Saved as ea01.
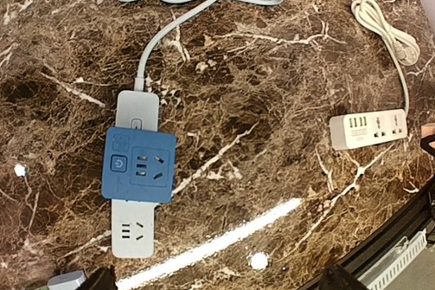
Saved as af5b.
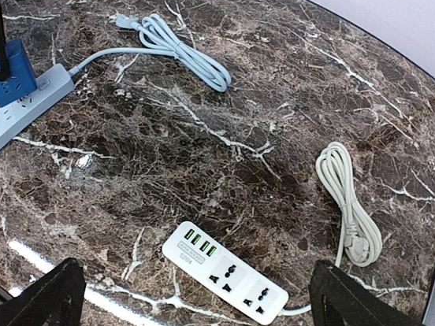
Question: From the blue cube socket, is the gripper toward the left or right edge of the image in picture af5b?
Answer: right

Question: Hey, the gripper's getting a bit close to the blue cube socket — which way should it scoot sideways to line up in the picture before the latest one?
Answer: left

